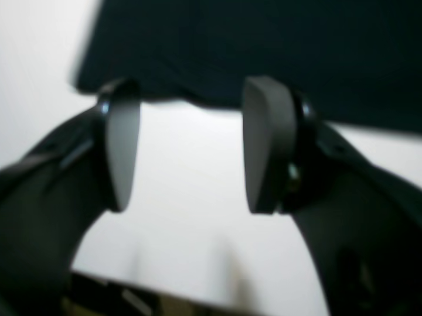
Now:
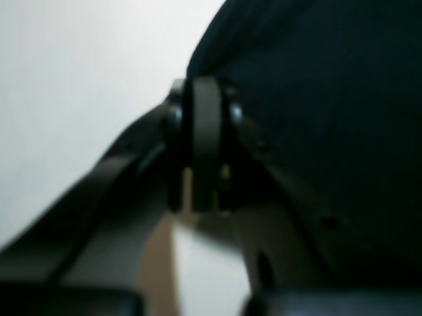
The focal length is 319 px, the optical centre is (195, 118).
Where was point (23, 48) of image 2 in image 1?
out of view
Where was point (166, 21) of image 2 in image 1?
[31, 22]
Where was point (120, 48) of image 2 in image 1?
[2, 52]
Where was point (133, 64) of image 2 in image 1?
[14, 60]
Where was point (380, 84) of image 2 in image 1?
[187, 10]
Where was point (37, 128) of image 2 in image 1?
out of view
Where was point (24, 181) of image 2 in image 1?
out of view
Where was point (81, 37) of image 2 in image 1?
out of view
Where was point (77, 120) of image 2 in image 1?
out of view
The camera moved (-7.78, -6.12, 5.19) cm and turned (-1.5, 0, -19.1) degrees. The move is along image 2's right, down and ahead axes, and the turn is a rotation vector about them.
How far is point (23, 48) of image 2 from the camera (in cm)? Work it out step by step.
In image 1: out of view, so can't triangulate
Estimated depth ≈ 19.5 cm
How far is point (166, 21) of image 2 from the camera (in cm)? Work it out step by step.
In image 1: (31, 22)
Lens distortion: small
Without the rotation = (31, 22) rotated by (1.5, 0, 19.1) degrees = (72, -36)
Disparity in x = 72 - 166 = -94 px
Pixels from centre = 72 - 195 = -123 px
Depth = (focal length * move right - pixels from centre * move ahead) / disparity = (319 * (-7.78) - (-123) * 5.19) / (-94) = (-2481.82 - (-638.37)) / (-94) = -1843.45 / (-94) = 19.6 cm
